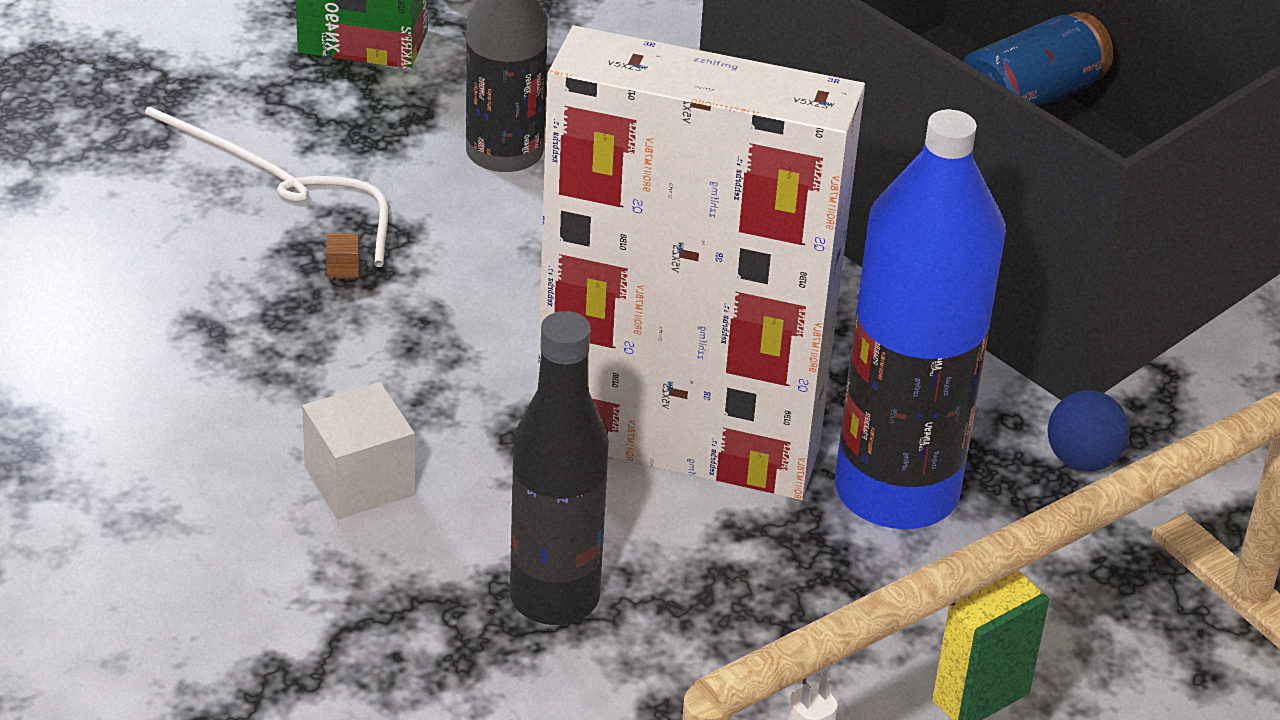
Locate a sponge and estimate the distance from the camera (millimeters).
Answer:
[990, 648], 1623 millimeters

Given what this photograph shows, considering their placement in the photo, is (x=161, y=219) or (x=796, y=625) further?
(x=161, y=219)

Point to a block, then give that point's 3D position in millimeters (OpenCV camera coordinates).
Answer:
[359,450], at (-187, 60, 1843)

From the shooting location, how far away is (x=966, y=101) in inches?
76.35

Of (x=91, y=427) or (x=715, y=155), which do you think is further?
(x=91, y=427)

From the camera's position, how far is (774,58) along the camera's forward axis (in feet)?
6.812

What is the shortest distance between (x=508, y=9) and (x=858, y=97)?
43.9cm

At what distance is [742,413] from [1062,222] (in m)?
0.264

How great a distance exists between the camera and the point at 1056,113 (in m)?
2.266

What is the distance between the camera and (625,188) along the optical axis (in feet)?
5.833

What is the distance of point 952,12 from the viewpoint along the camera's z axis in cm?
234.5

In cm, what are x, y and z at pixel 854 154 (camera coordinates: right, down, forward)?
(13.7, -13.2, 177.1)

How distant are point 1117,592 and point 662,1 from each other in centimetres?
75.1

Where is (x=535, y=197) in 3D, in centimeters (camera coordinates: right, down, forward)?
(-8.1, -12.6, 215.3)

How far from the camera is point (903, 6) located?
2.300 metres

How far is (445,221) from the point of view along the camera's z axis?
212.5cm

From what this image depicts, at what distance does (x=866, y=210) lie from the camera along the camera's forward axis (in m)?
2.073

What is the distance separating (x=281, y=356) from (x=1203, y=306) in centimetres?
68.1

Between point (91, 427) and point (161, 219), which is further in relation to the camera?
point (161, 219)
